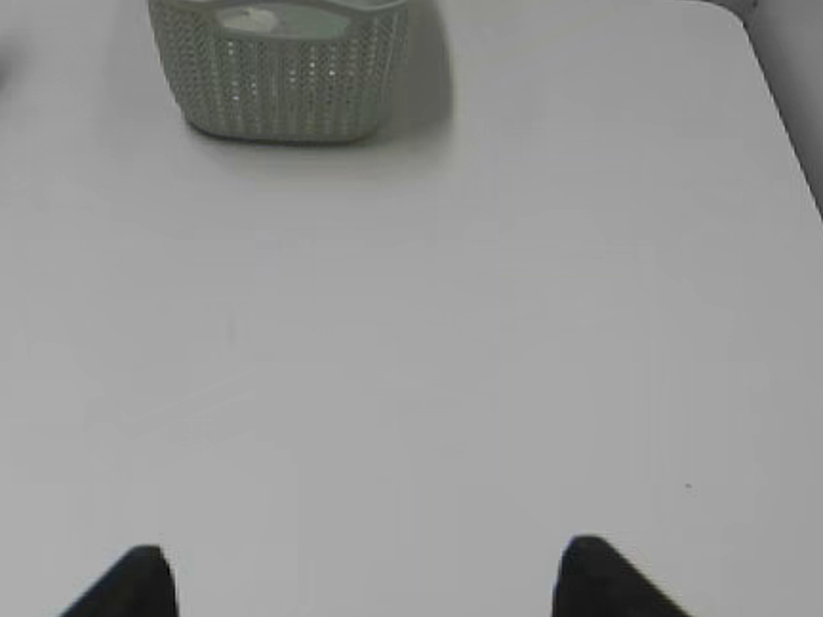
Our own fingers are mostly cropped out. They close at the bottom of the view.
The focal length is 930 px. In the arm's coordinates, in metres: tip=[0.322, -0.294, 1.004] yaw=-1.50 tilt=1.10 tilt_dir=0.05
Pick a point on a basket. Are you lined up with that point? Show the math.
Basket: pixel (260, 67)
Going straight down, the gripper lands: below the picture
Error right in the picture ≈ -0.043 m
Error up in the picture ≈ 0.390 m
Picture right, in the arm's axes = (cos(yaw), sin(yaw)) = (cos(-1.50), sin(-1.50)) = (0.071, -0.997)
Picture up, in the arm's axes = (-sin(yaw), cos(yaw)) = (0.997, 0.071)
Move = error right · picture right + error up · picture up = -0.043 · (0.071, -0.997) + 0.390 · (0.997, 0.071) = (0.386, 0.071) m
Goal = tip + move = (0.322, -0.294) + (0.386, 0.071) = (0.708, -0.223) m
Distance to move = √(0.386² + 0.071²) = 0.392 m
Lined up (within 0.02 m)? 0.392 ≥ 0.02, so no
